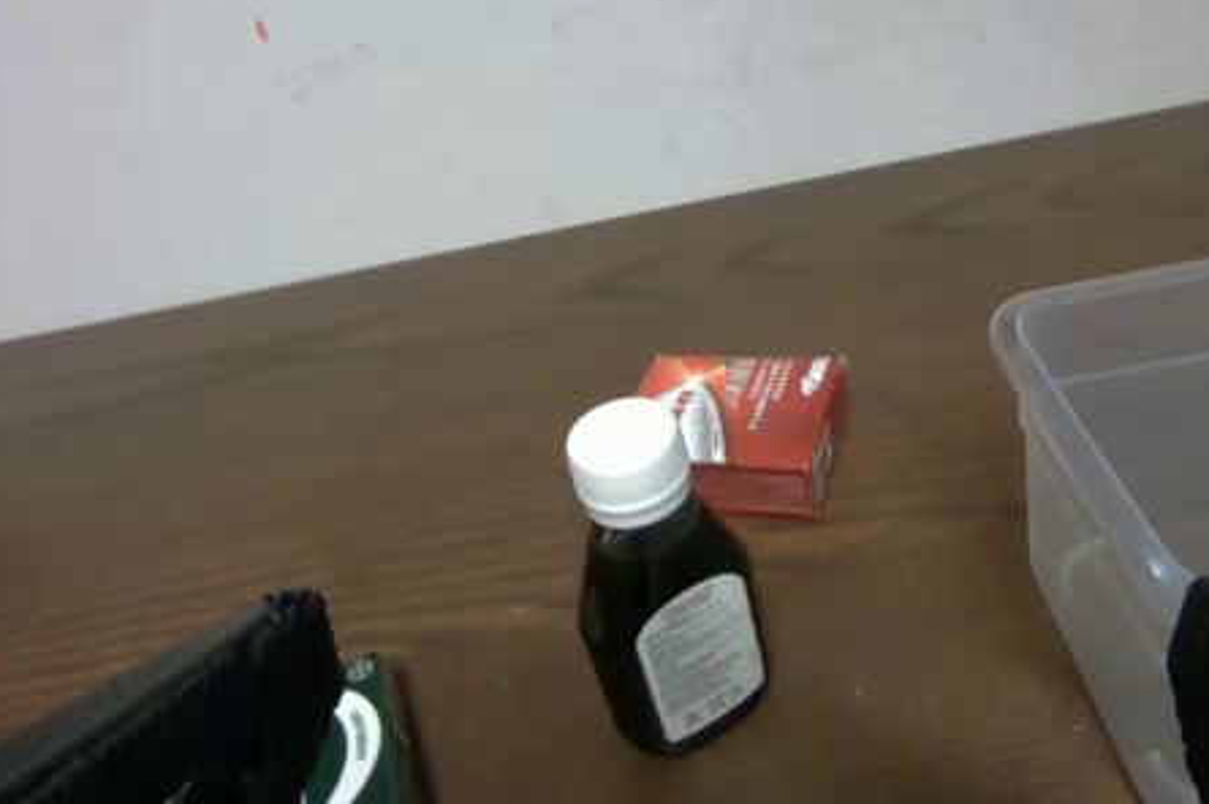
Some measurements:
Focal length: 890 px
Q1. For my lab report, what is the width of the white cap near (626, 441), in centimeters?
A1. 2.9

